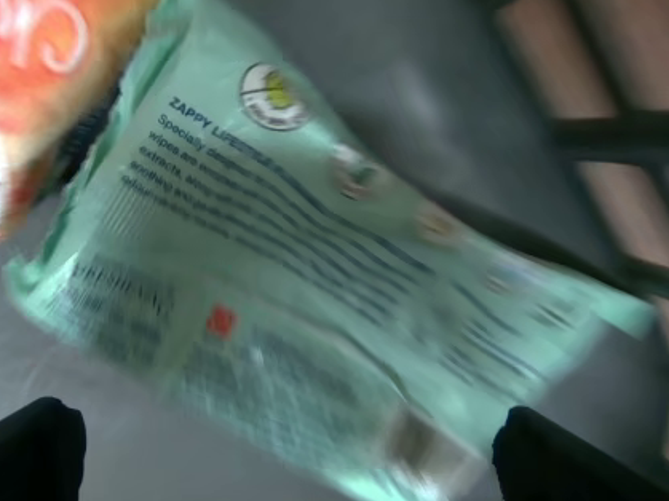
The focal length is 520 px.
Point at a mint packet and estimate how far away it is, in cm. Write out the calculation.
Pixel: (253, 268)
Edge pixels: (218, 420), (395, 176)
Size in pixels = sqrt((395 - 218)^2 + (420 - 176)^2) = 301 px
True size: about 6.2 cm
Depth = focal length * true size / size in pixels = 520 * 6.2 / 301 = 10.7 cm
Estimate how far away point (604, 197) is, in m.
0.104
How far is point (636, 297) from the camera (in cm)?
11.6
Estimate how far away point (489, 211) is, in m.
0.122
